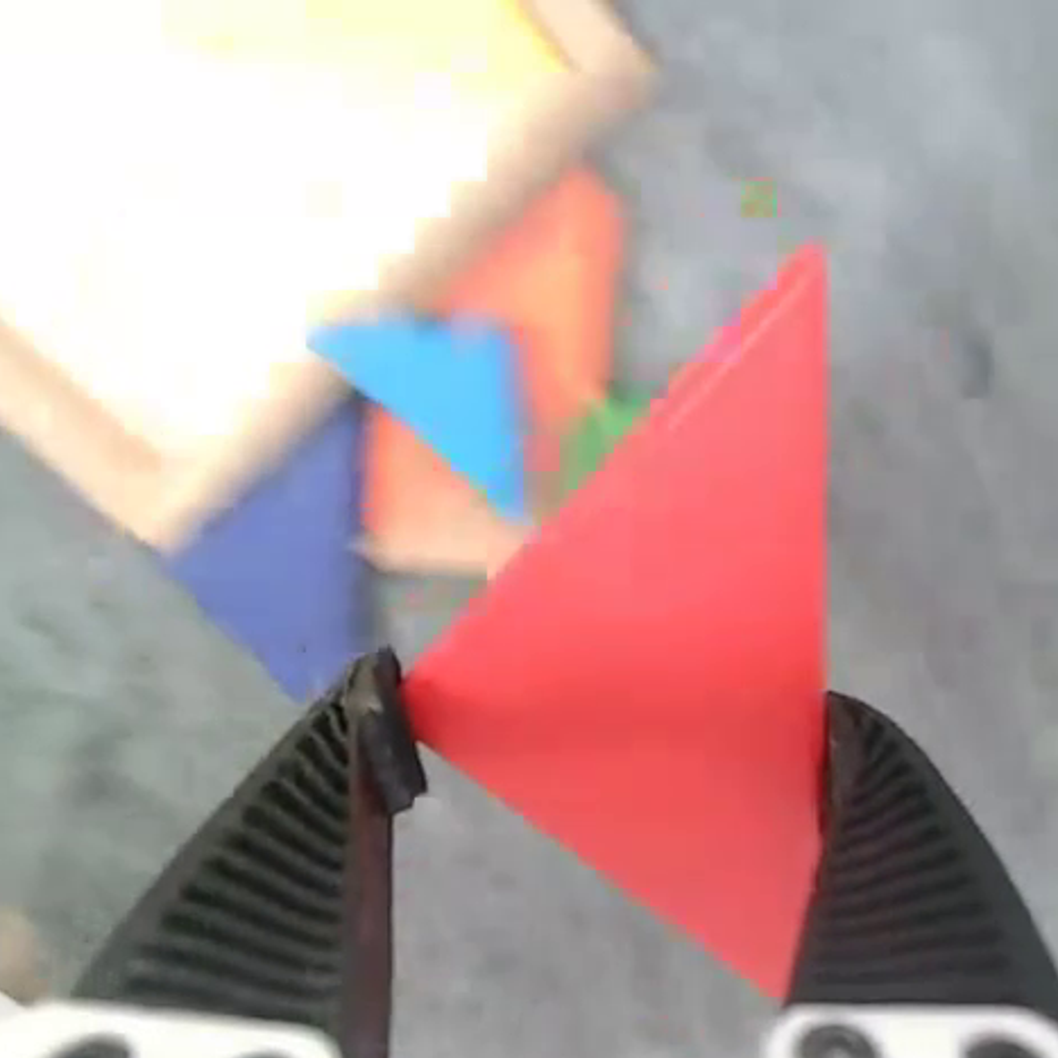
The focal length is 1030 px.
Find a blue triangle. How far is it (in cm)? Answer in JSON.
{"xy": [438, 386], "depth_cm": 18.1}
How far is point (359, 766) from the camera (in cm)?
10.6
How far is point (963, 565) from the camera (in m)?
0.217
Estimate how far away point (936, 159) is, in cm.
18.8
